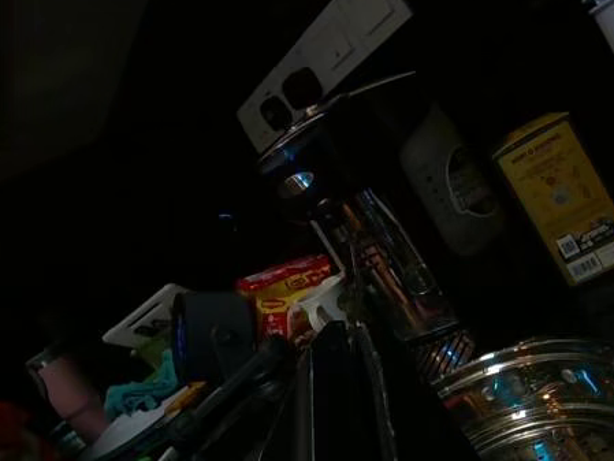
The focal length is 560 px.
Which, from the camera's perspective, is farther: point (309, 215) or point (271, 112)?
point (271, 112)

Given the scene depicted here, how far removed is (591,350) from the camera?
269 millimetres

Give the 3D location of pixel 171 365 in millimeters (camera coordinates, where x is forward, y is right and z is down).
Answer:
(1014, -251, 252)

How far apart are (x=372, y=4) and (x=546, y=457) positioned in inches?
20.43

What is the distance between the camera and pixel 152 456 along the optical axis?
72.5 centimetres

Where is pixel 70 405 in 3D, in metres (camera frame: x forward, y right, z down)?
(0.994, -0.433, 0.320)

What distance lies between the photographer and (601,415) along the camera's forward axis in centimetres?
26.0

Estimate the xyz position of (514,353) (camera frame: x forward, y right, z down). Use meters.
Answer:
(0.308, 0.117, 0.069)

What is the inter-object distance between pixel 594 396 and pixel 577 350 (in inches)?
0.91

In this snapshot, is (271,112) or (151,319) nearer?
(271,112)

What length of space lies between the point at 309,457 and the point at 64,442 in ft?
3.954

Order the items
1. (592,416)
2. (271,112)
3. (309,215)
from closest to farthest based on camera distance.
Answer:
(592,416)
(309,215)
(271,112)

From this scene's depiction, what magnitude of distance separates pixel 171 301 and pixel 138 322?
0.073 metres

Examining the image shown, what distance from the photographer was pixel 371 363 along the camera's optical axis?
0.088 m

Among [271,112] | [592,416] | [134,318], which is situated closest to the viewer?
[592,416]

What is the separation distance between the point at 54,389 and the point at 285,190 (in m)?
0.776

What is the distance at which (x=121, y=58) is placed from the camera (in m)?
1.021

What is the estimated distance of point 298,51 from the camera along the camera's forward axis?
2.462 ft

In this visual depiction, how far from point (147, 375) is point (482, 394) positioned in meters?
0.884

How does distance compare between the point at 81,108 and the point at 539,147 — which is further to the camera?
the point at 81,108

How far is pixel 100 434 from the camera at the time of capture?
999mm

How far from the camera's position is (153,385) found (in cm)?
97.3

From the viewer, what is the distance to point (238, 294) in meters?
0.808
